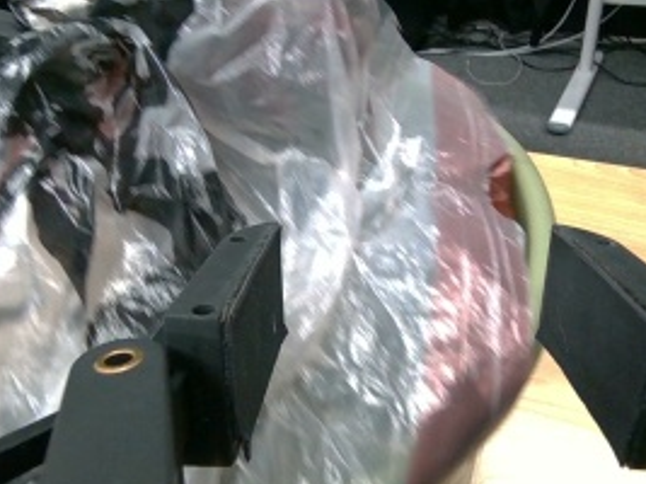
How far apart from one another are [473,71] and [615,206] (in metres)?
1.622

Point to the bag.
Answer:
(342, 238)

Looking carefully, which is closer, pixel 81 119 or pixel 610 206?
pixel 81 119

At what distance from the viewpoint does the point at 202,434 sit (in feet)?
0.250

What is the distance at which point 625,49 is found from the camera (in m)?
1.792

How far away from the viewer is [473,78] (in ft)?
6.082

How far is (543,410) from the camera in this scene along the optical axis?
313 mm

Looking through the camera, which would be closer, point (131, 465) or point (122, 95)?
point (131, 465)

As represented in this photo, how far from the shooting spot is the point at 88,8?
0.150 metres

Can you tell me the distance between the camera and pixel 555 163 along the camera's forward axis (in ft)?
1.529

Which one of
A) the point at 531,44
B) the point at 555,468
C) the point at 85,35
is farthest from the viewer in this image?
the point at 531,44

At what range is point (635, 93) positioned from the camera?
1608 millimetres

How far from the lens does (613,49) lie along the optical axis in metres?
1.806

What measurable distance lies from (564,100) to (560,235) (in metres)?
1.725

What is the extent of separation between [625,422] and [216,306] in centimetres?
6.1

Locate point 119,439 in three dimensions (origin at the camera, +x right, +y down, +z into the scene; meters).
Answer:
(-0.020, 0.020, 0.055)

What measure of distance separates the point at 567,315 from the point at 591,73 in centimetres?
189.8

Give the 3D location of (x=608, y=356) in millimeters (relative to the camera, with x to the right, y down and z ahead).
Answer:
(44, 18, 77)
